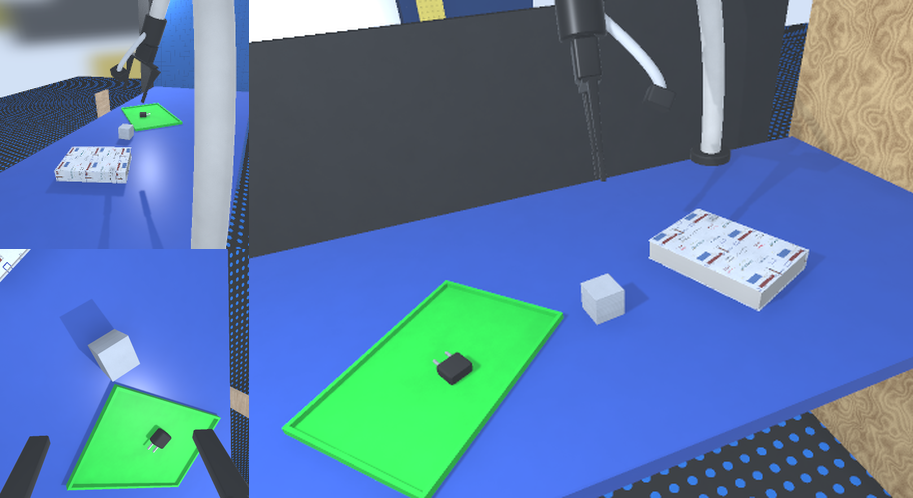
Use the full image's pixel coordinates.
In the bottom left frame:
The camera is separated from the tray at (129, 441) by 37.8 cm.
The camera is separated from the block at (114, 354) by 24.5 cm.
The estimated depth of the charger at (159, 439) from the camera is 38.6 cm.
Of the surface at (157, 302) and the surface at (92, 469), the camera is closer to the surface at (157, 302).
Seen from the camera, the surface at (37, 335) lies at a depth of 24.0 cm.
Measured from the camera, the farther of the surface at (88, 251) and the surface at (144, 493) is the surface at (144, 493).
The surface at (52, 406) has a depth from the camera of 28.4 cm.
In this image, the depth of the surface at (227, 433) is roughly 53.6 cm.
